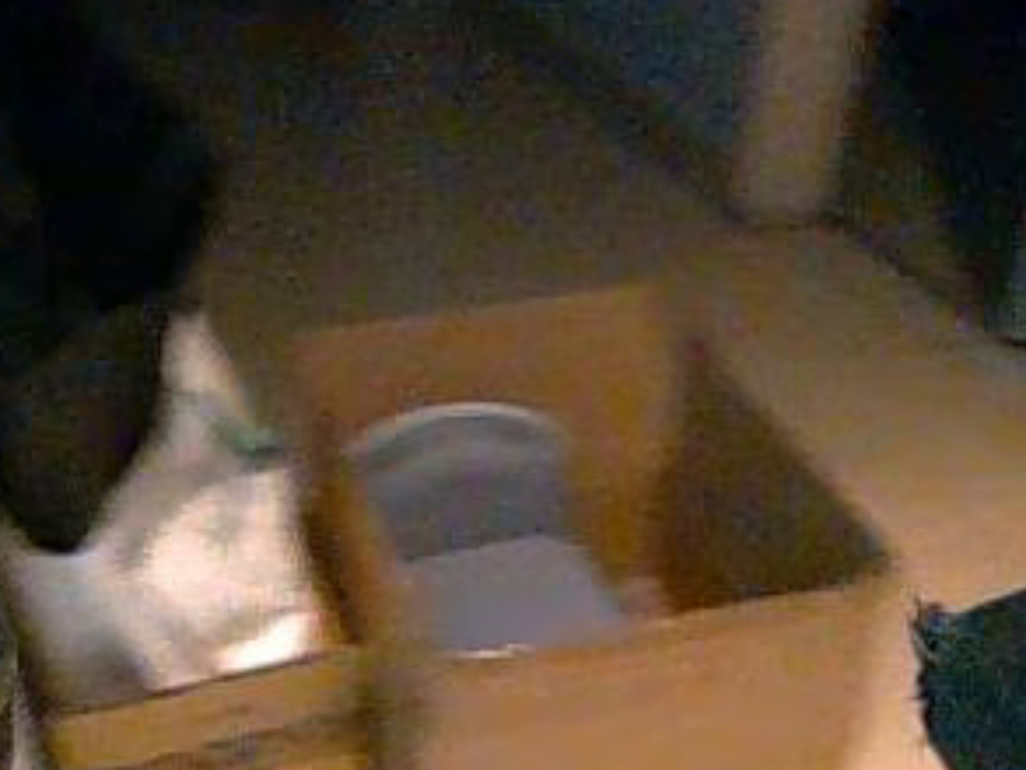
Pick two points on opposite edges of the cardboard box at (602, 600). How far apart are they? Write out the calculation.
True span ≈ 30.6 cm
Endpoints: (364, 642), (882, 551)
Span in pixels = sqrt((882 - 364)^2 + (642 - 551)^2) = 526 px
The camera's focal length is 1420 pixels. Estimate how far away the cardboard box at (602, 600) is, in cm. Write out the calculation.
Depth = focal length * true span / span in pixels = 1420 * 30.6 / 526 = 82.6 cm
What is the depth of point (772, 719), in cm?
83.6
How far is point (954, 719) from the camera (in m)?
0.097
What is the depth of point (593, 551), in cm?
109.5
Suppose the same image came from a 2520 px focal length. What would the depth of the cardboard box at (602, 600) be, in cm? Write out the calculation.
Depth = focal length * true span / span in pixels = 2520 * 30.6 / 526 = 146.6 cm
